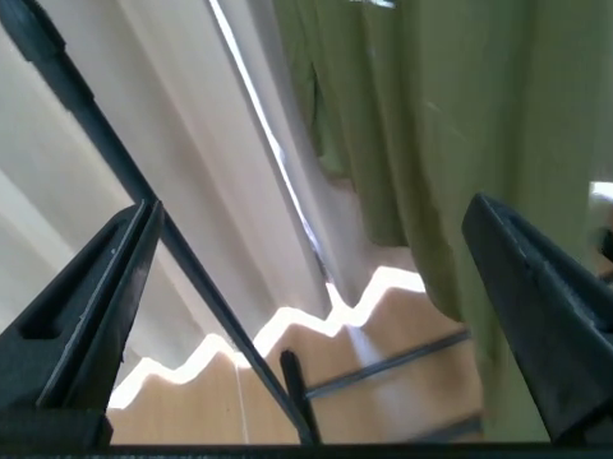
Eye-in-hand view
Estimate the real-world distance between point (342,338) and point (447,360). (in mm)
=> 229
Taking point (130,171) as the closer one, how much farther is point (447,360), in mm?
=> 500
Tell me how far into the scene point (348,415) sits, measured from the camera. (in mm)
=> 844
Tell me: point (235,429) or point (296,60), which is nearer the camera?
=> point (296,60)
Estimate how far from the lens point (337,397) is. (in mm)
=> 875
distance camera point (342,338)
(in mm)
=> 969
Give the 3D distance separating point (130,171) and point (348,415). (in mm)
=> 681
